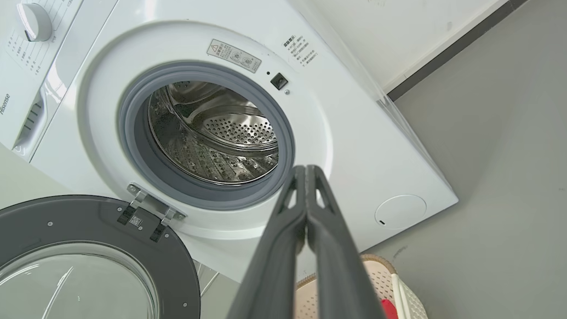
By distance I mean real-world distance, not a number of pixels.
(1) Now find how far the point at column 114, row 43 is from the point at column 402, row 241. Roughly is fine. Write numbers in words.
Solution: Seventy-one centimetres.
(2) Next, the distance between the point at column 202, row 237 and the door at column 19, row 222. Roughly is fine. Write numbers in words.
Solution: Thirty-four centimetres.
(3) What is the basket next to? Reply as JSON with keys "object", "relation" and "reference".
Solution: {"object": "basket", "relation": "next to", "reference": "washing machine"}
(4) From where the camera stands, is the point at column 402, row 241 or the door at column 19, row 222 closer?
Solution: The door at column 19, row 222.
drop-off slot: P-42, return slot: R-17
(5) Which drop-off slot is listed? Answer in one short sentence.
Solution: The drop-off slot is P-42.
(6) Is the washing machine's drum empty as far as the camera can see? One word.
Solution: Yes
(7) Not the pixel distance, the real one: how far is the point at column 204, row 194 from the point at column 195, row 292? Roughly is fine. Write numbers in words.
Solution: Twenty-two centimetres.
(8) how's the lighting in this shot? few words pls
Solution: Bright and fairly even
